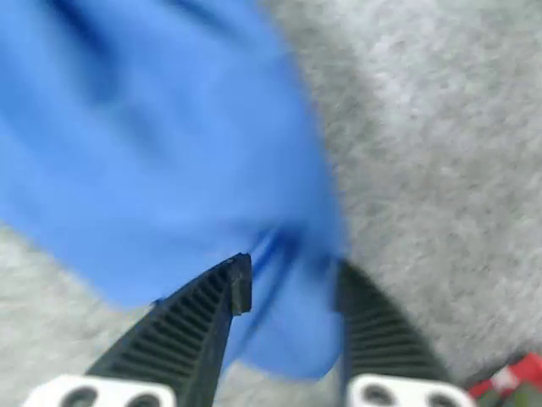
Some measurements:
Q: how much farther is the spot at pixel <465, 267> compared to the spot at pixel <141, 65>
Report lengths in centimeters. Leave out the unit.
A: 5.3
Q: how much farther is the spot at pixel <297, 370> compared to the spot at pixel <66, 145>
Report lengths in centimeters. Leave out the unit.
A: 3.5
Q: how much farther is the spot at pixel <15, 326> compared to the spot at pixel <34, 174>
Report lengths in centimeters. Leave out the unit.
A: 3.2
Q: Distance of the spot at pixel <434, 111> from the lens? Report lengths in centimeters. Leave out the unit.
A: 18.4
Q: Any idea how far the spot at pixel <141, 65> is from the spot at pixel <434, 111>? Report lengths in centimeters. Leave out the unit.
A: 13.3
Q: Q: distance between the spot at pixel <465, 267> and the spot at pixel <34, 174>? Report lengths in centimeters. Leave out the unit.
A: 21.4
